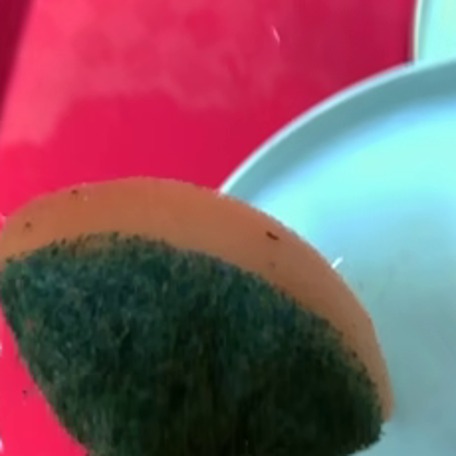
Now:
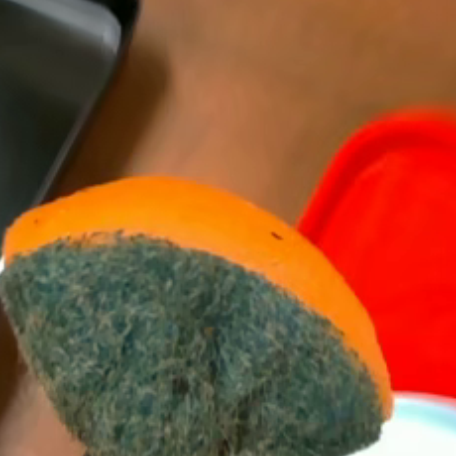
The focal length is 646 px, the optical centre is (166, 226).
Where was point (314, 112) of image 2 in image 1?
out of view
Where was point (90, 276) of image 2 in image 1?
moved
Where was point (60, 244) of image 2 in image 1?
moved
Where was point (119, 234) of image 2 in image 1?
moved
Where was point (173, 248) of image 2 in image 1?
moved
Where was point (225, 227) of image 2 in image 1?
moved
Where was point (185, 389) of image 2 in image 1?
moved
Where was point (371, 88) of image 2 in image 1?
out of view
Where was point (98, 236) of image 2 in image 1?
moved
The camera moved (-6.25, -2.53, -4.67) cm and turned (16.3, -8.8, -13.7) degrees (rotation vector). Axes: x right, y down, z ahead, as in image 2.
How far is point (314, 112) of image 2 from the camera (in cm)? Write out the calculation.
In image 1: out of view, so can't triangulate
Depth ≈ 28.5 cm
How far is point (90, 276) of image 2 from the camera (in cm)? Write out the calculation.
In image 1: it moved, so can't triangulate
Depth ≈ 7.2 cm
